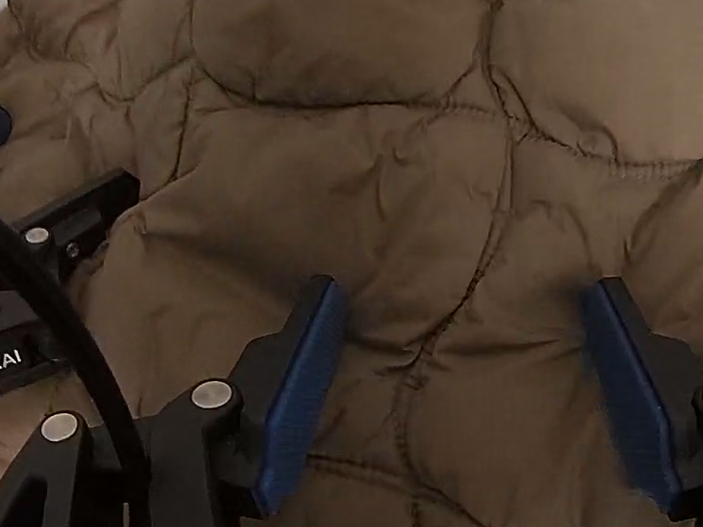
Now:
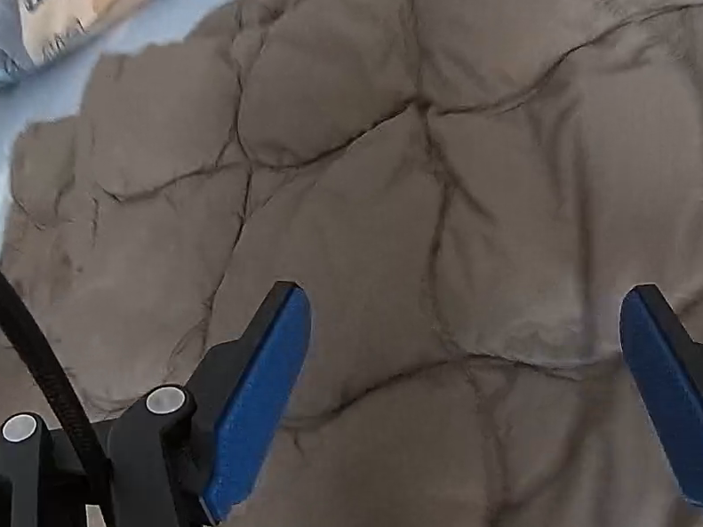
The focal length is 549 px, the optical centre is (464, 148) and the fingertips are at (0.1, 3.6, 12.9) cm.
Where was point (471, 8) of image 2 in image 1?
out of view
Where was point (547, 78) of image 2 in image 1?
out of view
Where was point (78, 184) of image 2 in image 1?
[126, 21]
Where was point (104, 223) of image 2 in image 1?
[195, 119]
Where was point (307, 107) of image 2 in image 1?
[645, 76]
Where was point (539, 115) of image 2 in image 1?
out of view
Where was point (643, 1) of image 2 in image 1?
out of view
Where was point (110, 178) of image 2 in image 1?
[220, 56]
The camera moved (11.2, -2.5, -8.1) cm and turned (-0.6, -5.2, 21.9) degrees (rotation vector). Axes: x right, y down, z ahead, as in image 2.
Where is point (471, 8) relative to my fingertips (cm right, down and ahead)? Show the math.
Same point in image 1: out of view, so can't triangulate
Depth: about 19.9 cm
Right of the camera = (x - centre x) * depth / focal length = (471 - 464) * 19.9 / 549 = 0.3 cm
Down from the camera = (y - centre y) * depth / focal length = (8 - 148) * 19.9 / 549 = -5.1 cm
Offset = (right, down, depth) - fingertips = (0.3, -5.1, 19.9) - (0.1, 3.6, 12.9) = (0.2, -8.7, 7.0) cm
Would closing now pinch that exact spot? no
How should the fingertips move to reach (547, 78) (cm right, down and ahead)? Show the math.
Same point in image 1: out of view, so can't triangulate
Depth: about 18.5 cm
Right of the camera = (x - centre x) * depth / focal length = (547 - 464) * 18.5 / 549 = 2.8 cm
Down from the camera = (y - centre y) * depth / focal length = (78 - 148) * 18.5 / 549 = -2.4 cm
Offset = (right, down, depth) - fingertips = (2.8, -2.4, 18.5) - (0.1, 3.6, 12.9) = (2.7, -6.0, 5.6) cm
Would closing now pinch that exact spot? no
